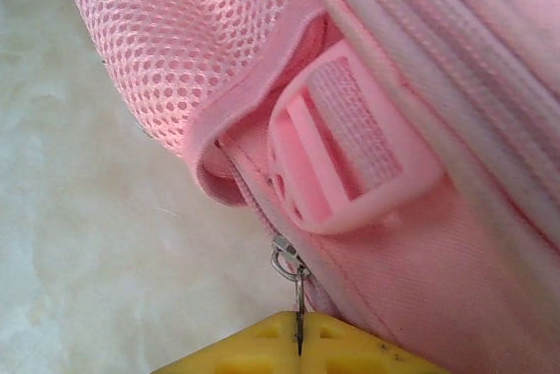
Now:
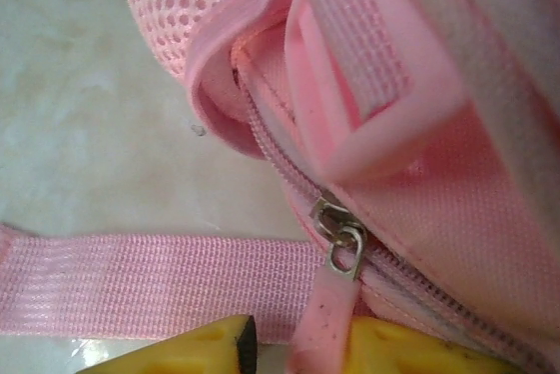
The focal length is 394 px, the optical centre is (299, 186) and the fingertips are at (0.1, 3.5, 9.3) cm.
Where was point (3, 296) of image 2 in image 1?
out of view
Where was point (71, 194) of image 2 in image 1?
[30, 193]
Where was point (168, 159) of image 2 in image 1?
[122, 159]
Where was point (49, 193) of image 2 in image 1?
[7, 193]
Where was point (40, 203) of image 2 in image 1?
out of view
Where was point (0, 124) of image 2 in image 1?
out of view
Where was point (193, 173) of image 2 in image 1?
[147, 171]
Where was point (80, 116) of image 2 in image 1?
[33, 122]
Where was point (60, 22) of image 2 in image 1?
[4, 36]
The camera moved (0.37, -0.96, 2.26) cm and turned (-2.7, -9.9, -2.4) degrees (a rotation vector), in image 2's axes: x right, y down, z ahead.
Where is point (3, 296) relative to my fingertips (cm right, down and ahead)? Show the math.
Match in image 1: out of view, so can't triangulate
Estimated depth ~ 10.3 cm
Right of the camera ~ -7.9 cm
Down from the camera ~ 2.9 cm
Offset = (right, down, depth) - fingertips = (-7.9, 2.9, 10.3) - (0.1, 3.5, 9.3) = (-8.0, -0.6, 1.0) cm
Between the fingers? no
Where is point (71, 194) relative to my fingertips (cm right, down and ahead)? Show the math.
Match in image 1: (30, 193)
Lens distortion: small
With the camera's turn undone = (30, 193) rotated by (2.7, 9.9, 2.4) degrees = (120, 166)
Shift in x = 120 - 71 = 49 px
Pixels from centre = 120 - 299 = -179 px
Depth = (focal length * move right - pixels from centre * move ahead) / shift = (394 * 0.37 - (-179) * 2.26) / 49 = (145.78 - (-404.54)) / 49 = 550.32 / 49 = 11.2 cm
Right of the camera = (x - centre x) * depth / focal length = (71 - 299) * 11.2 / 394 = -6.5 cm
Down from the camera = (y - centre y) * depth / focal length = (194 - 186) * 11.2 / 394 = 0.2 cm
Offset = (right, down, depth) - fingertips = (-6.5, 0.2, 11.2) - (0.1, 3.5, 9.3) = (-6.6, -3.3, 1.9) cm
Between the fingers? no
